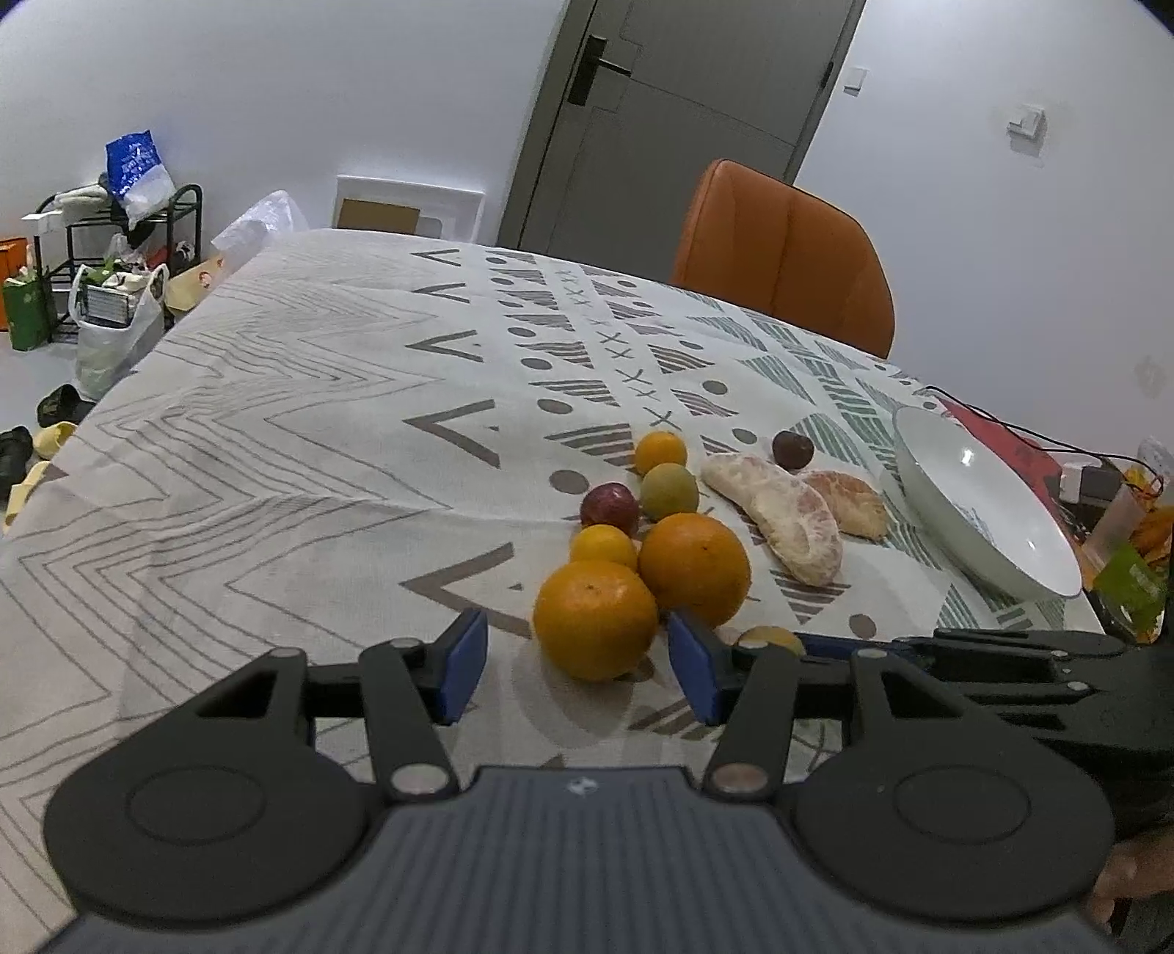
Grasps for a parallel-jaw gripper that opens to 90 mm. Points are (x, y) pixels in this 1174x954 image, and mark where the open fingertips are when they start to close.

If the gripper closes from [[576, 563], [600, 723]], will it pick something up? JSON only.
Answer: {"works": true}

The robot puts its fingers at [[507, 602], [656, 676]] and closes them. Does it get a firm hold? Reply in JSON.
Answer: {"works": true}

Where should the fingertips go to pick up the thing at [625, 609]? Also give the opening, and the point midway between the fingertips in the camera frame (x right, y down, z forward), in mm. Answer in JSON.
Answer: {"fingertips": [[503, 593], [666, 677]], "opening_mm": 60, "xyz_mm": [1, 48, 173]}

